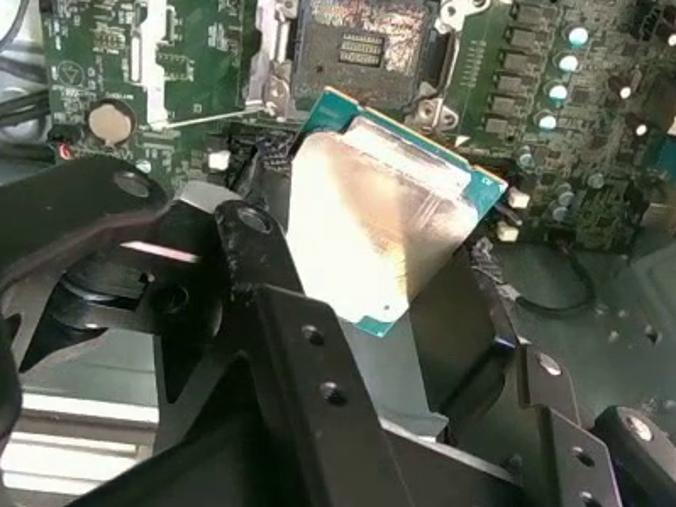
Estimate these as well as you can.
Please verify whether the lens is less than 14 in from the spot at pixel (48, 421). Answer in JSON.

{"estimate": true}

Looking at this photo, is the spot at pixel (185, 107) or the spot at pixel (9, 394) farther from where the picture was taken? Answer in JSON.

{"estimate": "spot at pixel (185, 107)"}

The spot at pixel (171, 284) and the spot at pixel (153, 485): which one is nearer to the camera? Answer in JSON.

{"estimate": "spot at pixel (153, 485)"}

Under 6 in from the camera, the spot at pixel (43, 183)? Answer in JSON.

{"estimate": true}

